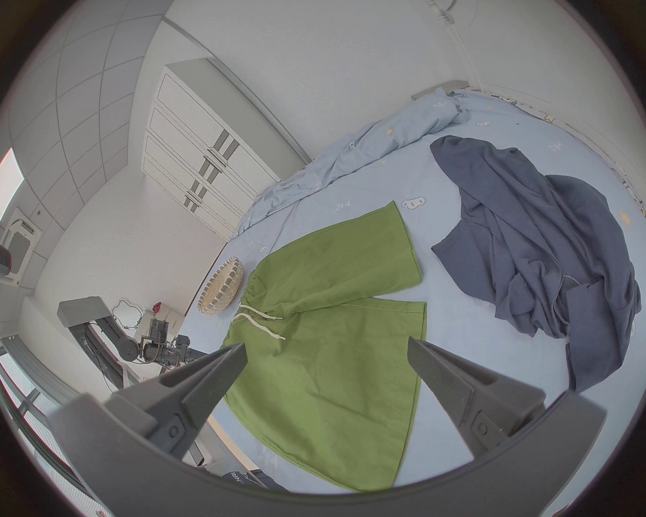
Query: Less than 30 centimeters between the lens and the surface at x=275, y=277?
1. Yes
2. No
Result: 2.
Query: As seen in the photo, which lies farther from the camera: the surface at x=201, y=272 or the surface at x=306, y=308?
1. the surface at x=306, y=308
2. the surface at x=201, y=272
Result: 2.
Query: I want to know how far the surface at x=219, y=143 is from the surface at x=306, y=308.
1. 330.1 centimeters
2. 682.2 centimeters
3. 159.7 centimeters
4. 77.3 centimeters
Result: 3.
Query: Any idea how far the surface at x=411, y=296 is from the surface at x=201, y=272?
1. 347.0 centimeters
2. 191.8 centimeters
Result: 1.
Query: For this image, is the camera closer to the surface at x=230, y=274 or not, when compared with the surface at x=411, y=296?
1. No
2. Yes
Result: 1.
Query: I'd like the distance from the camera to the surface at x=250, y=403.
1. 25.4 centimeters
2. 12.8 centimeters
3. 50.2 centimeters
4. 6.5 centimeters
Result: 1.
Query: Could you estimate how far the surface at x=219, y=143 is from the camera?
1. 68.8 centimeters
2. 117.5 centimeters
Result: 2.
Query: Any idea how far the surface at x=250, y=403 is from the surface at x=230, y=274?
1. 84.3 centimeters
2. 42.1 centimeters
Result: 2.
